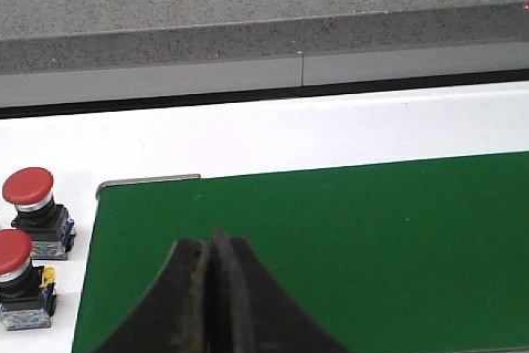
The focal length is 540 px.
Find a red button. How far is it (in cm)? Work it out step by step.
Position in the image: (28, 185)
Endpoints: (3, 186), (52, 186)
Size in pixels = 52 − 3 = 49 px
Actual size ≈ 3.6 cm
Depth = focal length × actual size / size in pixels = 540 × 3.6 / 49 = 39.7 cm
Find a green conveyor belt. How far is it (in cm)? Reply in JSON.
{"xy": [411, 257], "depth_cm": 33.7}
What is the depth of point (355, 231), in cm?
35.6
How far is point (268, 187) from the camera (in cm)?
39.3
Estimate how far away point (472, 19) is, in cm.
52.8
